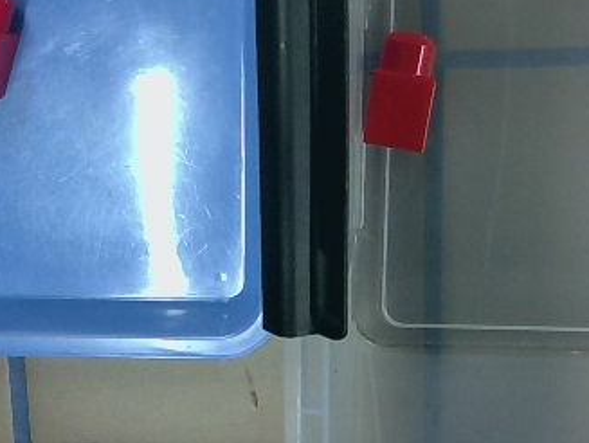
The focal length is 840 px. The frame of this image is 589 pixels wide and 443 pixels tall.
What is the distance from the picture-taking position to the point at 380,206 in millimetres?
454

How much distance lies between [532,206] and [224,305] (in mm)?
177

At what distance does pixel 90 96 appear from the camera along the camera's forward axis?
1.466ft

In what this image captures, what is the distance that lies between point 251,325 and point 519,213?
0.156 metres

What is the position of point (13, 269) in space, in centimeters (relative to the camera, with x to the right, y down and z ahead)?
(-15.8, 2.7, 47.2)

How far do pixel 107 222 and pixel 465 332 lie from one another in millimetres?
208

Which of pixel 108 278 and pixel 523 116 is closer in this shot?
pixel 523 116

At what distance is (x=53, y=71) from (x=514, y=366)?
30.1cm

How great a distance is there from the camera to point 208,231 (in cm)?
46.2

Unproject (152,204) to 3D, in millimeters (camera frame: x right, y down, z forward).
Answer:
(-78, -10, 460)

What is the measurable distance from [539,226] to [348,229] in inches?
8.32

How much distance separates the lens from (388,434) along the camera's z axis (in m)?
0.487

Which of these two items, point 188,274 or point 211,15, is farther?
point 188,274

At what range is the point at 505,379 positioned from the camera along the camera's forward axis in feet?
1.564

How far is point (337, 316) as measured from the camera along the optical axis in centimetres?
28.1

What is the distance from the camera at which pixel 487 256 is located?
45.9 centimetres

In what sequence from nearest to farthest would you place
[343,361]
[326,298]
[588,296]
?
[326,298], [343,361], [588,296]

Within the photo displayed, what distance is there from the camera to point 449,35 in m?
0.431

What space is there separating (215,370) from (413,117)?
0.187 metres

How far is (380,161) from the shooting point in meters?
0.447

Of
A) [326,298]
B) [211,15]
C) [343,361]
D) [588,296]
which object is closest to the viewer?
[326,298]

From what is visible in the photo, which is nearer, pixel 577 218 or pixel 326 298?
pixel 326 298

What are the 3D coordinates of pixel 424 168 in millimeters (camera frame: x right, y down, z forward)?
(70, -29, 449)
